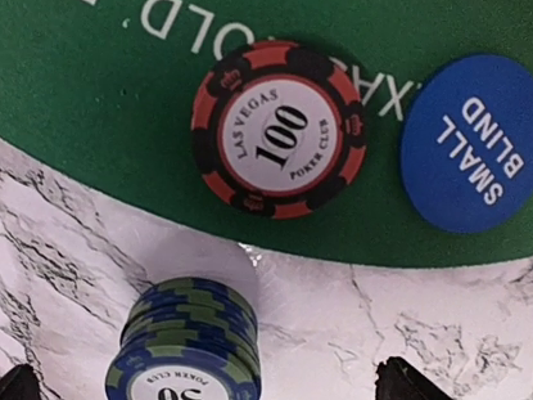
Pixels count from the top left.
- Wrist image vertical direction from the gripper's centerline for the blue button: Up
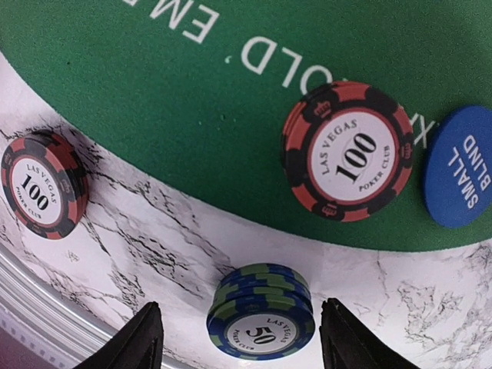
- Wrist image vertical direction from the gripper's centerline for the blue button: Up
